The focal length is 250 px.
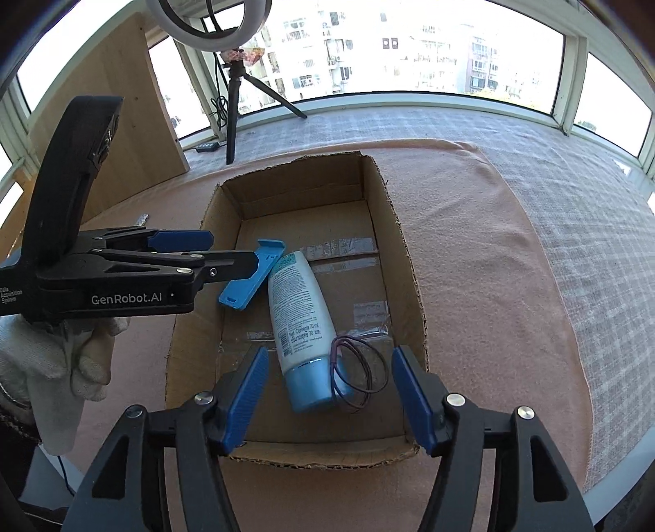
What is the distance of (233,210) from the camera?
10.77 inches

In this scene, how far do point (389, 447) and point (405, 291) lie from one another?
0.361ft

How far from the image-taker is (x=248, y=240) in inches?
10.80

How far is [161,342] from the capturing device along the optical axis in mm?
232

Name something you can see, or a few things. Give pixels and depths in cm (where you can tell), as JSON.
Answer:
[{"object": "blue phone stand", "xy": [251, 278]}, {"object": "white lotion bottle", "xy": [301, 319], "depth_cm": 18.0}, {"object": "open cardboard box", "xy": [405, 263], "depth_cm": 16.3}, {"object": "wooden board", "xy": [122, 102]}, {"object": "purple hair band", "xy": [360, 368]}]

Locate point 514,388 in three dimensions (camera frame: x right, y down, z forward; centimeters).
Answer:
(15.6, 8.8, 15.6)

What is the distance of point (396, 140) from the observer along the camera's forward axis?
33.6cm

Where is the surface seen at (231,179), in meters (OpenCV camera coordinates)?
(-0.107, -0.116, 0.248)

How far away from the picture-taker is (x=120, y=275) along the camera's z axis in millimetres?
80

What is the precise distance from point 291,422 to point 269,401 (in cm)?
2.5

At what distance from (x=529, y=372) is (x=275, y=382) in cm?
22.1

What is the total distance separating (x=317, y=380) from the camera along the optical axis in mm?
154

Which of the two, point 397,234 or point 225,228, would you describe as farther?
point 225,228

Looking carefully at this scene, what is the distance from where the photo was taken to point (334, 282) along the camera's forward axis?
0.756ft

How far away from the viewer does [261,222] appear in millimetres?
286

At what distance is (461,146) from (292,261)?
0.33m

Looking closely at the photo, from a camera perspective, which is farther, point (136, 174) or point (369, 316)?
point (136, 174)

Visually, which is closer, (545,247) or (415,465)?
(415,465)
